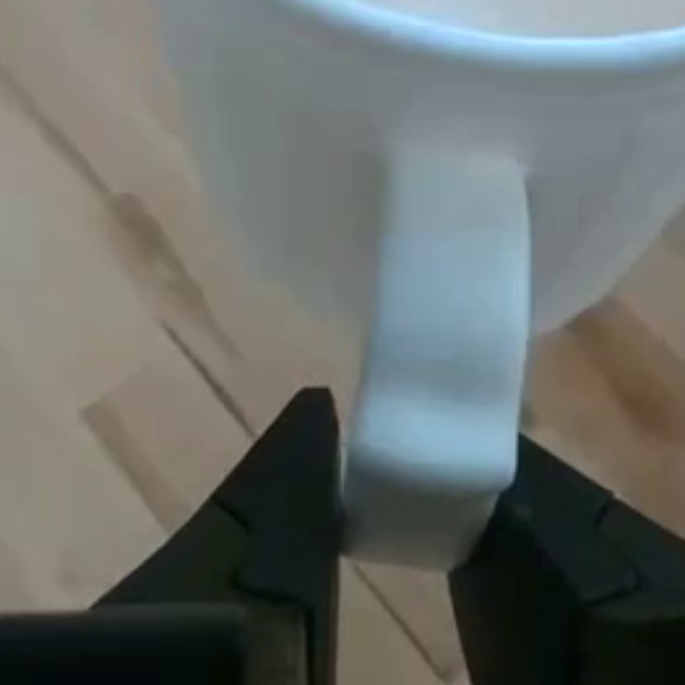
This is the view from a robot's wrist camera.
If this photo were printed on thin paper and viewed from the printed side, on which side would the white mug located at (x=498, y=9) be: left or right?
right
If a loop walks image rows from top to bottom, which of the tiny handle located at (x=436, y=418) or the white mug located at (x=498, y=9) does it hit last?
the tiny handle
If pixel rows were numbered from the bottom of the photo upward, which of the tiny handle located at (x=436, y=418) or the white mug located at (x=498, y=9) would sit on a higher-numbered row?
the white mug
